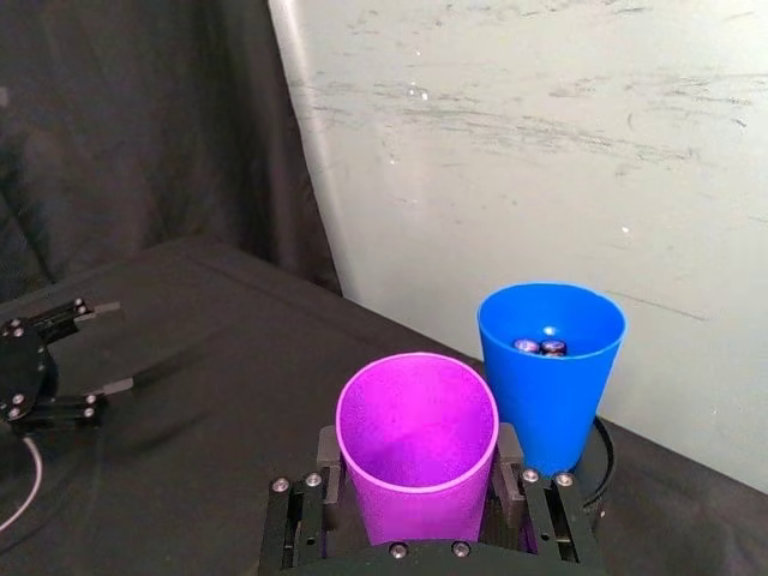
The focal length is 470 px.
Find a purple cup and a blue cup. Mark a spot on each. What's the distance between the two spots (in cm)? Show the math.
Purple cup: pixel (417, 414), depth ~ 17.1 cm
Blue cup: pixel (547, 395), depth ~ 19.7 cm
Difference in the image plane ~ 5.7 cm
Depth difference = 19.7 - 17.1 = 2.6 cm
Distance = sqrt(difference in the image plane**2 + depth difference**2) = sqrt(5.7**2 + 2.6**2) = 6.3 cm
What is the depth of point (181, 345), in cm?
53.3
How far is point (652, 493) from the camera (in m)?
0.32
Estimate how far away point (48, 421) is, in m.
0.31
